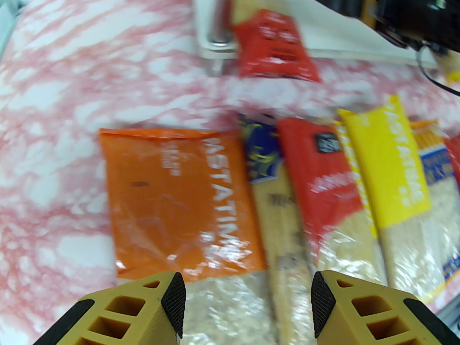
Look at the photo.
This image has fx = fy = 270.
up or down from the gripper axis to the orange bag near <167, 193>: down
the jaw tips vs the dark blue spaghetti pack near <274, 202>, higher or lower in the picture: lower
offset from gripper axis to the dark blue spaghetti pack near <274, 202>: 3.6 cm right and 6.8 cm down
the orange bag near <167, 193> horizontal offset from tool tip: 5.8 cm left
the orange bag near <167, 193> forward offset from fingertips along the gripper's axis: 12.5 cm
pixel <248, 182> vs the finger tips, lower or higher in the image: higher
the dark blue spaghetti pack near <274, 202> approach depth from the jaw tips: 13.1 cm
